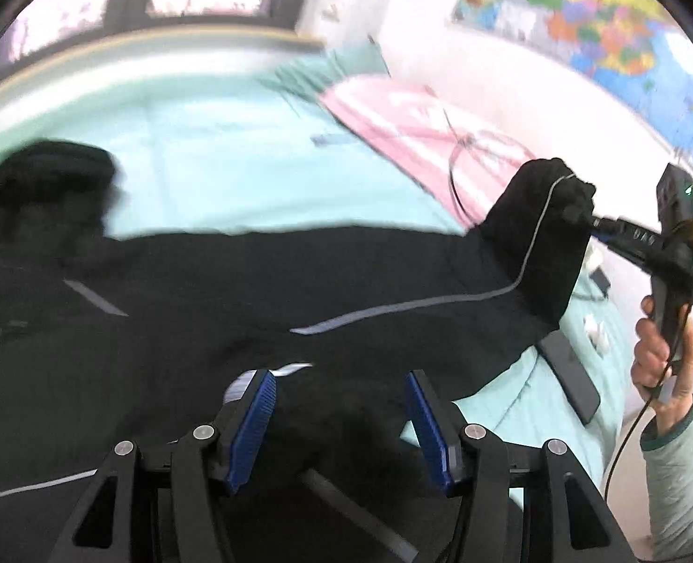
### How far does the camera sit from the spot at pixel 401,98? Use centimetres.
66.2

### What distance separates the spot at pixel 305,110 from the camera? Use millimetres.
692

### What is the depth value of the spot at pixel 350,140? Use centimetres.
63.3

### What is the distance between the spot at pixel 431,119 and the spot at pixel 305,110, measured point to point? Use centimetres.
33.4

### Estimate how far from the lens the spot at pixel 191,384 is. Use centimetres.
15.2

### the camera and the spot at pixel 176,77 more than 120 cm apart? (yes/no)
no

